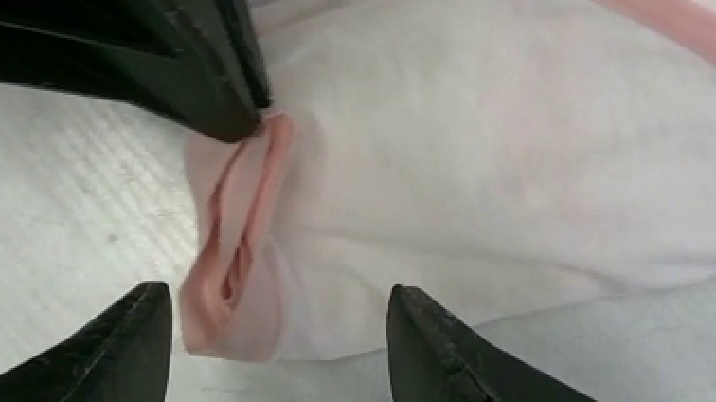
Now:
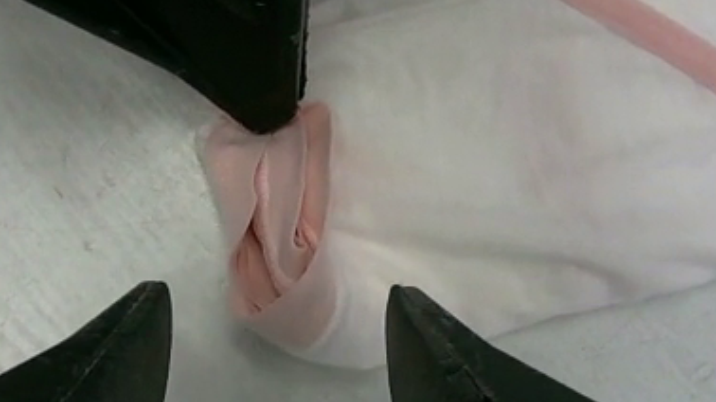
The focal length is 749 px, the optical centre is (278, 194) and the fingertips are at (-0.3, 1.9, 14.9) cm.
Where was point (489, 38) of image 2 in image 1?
[474, 24]
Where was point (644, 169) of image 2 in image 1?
[644, 161]
